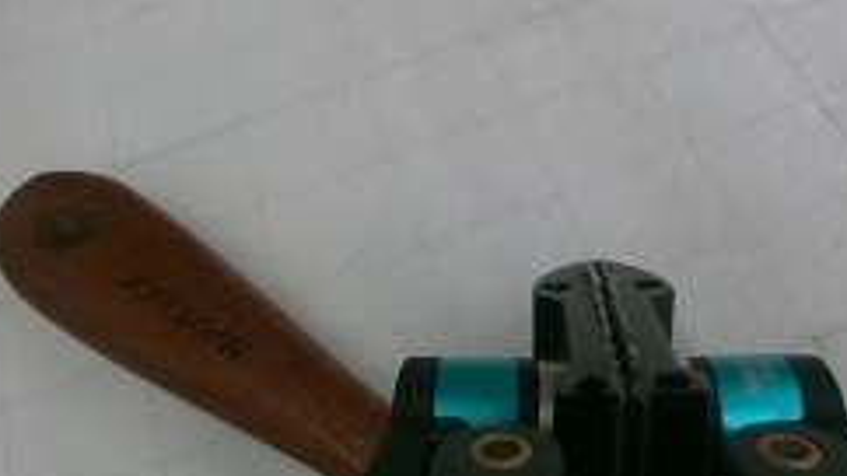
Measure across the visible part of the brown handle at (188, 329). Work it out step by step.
True size ≈ 2.1 cm
Edges: (154, 382), (229, 268)
Size in the image = √((229 - 154)² + (382 - 268)²) = 136 px
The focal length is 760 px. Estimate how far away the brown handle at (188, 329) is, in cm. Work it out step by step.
Depth = focal length · true size / size in the image = 760 · 2.1 / 136 = 11.7 cm
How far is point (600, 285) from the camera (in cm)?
9.3
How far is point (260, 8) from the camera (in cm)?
15.5
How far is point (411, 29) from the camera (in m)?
0.147
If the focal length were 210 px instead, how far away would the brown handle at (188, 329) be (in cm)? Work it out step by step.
Depth = focal length · true size / size in the image = 210 · 2.1 / 136 = 3.2 cm
